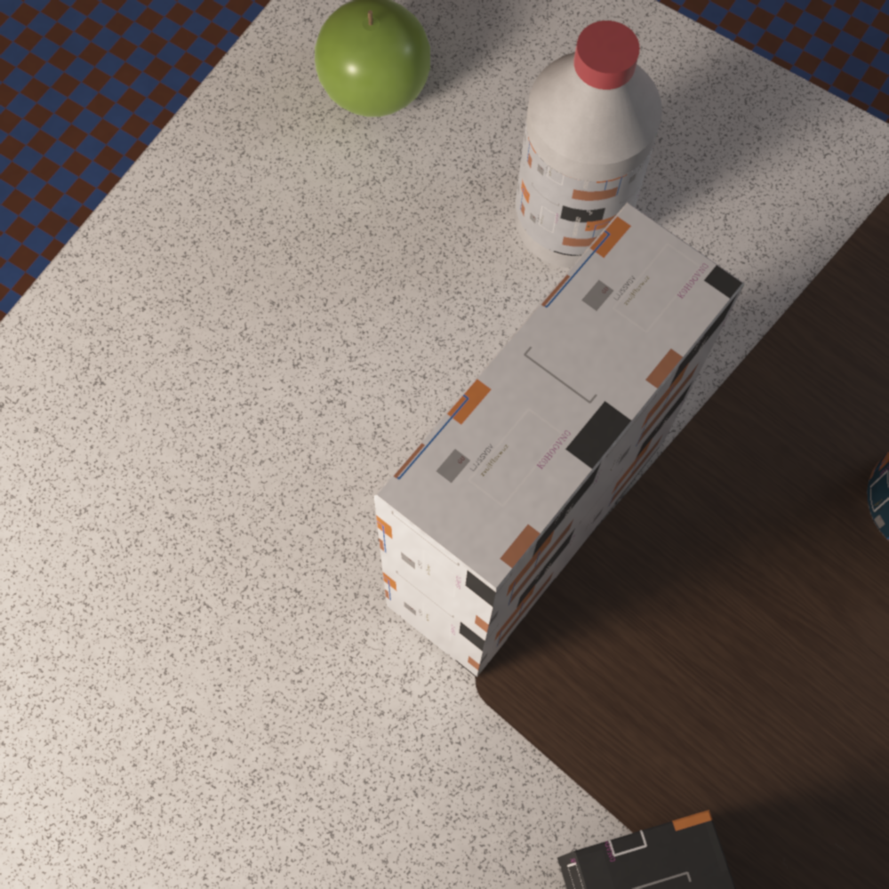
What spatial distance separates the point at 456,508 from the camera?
0.510 m

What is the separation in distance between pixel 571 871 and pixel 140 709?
0.764 feet

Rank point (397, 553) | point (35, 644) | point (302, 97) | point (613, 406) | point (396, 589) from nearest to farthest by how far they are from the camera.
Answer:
1. point (613, 406)
2. point (397, 553)
3. point (396, 589)
4. point (35, 644)
5. point (302, 97)

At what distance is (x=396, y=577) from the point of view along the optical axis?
0.614m

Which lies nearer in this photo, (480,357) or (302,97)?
(480,357)

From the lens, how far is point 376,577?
0.703 metres

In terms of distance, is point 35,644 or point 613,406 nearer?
point 613,406

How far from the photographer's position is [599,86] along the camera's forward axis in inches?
24.81

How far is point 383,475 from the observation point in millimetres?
722

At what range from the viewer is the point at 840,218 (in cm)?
77.9

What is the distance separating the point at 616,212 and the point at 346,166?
172 mm

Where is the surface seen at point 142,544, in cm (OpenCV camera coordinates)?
(-16.2, 5.4, 70.7)

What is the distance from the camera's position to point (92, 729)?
2.210 feet

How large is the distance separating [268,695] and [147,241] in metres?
0.275

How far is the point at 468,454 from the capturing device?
51.7 centimetres

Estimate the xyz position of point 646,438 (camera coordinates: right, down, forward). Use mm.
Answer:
(96, -3, 625)

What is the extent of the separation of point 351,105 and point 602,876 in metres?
0.446

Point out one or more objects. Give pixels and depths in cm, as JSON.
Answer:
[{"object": "box", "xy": [548, 436], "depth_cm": 52.0}]
